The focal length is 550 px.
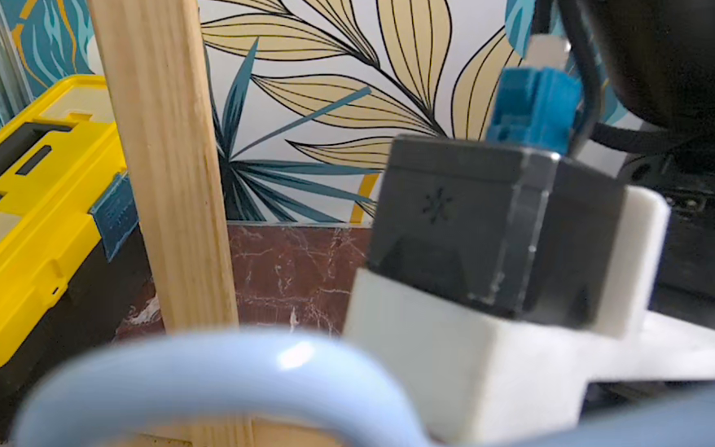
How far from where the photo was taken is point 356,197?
0.726 metres

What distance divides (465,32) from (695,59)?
0.472 m

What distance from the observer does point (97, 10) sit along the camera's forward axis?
0.210 meters

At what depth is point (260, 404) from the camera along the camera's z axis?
6.1 centimetres

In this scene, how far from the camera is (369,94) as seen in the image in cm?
64.0

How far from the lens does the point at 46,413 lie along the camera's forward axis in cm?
5.6

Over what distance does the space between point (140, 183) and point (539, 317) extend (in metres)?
0.222

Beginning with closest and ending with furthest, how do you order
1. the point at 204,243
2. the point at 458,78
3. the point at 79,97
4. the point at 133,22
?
the point at 133,22, the point at 204,243, the point at 79,97, the point at 458,78

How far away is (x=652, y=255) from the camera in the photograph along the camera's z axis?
11.4 cm

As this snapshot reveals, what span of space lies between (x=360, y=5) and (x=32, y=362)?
1.461ft

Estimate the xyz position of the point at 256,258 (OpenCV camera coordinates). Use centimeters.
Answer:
(-11.8, 3.8, 63.1)

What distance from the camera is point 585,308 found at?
0.109 metres

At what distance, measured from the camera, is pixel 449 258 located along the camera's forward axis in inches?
3.93

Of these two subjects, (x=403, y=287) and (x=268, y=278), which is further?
(x=268, y=278)

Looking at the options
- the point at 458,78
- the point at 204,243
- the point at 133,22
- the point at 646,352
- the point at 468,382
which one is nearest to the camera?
the point at 468,382

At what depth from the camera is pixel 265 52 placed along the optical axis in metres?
0.601

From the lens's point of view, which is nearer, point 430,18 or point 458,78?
point 430,18

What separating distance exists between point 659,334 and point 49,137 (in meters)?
0.513

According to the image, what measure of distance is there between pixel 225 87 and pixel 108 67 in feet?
1.343

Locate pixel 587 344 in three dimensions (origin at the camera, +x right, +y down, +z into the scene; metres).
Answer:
(0.035, 0.018, 0.106)

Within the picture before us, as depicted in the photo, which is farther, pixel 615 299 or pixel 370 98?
pixel 370 98

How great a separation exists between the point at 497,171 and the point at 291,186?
0.631 metres

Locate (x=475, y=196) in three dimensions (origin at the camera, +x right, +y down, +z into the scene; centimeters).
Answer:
(1.7, -0.4, 9.8)
